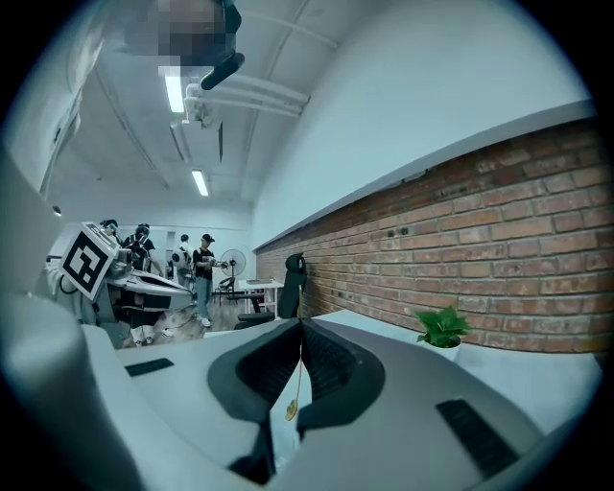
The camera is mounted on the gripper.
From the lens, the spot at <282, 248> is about 210 cm away.
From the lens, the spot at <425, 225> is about 49 cm away.
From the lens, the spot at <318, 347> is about 8 cm away.
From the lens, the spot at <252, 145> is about 222 cm away.
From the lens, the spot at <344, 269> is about 93 cm away.
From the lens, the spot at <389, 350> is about 6 cm away.
